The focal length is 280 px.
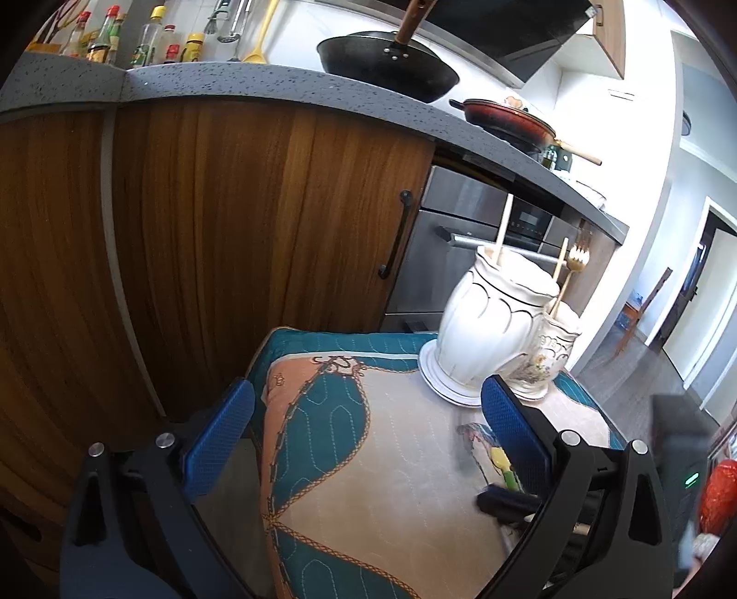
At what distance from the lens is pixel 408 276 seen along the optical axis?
1.672 feet

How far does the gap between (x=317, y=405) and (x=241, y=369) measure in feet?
1.076

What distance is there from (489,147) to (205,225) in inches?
17.43

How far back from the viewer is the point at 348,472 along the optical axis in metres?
0.190

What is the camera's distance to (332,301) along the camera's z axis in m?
0.480

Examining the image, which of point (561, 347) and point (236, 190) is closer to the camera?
point (561, 347)

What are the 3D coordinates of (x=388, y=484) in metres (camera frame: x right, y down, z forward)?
(0.019, 0.142, 0.188)

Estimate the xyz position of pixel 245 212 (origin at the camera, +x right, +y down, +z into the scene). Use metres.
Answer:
(-0.160, -0.120, 0.343)

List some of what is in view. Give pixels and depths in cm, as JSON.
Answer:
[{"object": "gold fork", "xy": [576, 266], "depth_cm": 28.4}]

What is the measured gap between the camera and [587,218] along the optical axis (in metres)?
0.586

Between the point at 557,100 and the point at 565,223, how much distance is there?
1.000 metres

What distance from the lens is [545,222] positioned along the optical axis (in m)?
0.565

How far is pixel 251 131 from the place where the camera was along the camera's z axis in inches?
11.15

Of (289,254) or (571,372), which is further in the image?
(571,372)

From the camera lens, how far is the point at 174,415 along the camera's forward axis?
50.2cm

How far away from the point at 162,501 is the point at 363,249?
426 mm

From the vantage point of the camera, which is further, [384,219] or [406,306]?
[406,306]

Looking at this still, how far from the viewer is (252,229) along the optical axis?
360 mm
